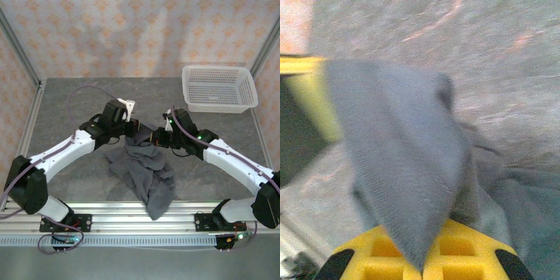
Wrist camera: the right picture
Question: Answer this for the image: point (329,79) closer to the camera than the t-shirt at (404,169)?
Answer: no

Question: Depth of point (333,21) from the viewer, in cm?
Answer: approximately 50.9 cm

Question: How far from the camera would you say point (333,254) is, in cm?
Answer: approximately 6.2 cm

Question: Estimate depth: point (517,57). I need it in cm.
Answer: approximately 24.8 cm

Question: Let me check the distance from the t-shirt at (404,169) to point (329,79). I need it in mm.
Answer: approximately 57 mm

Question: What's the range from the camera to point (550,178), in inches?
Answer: approximately 8.4 in

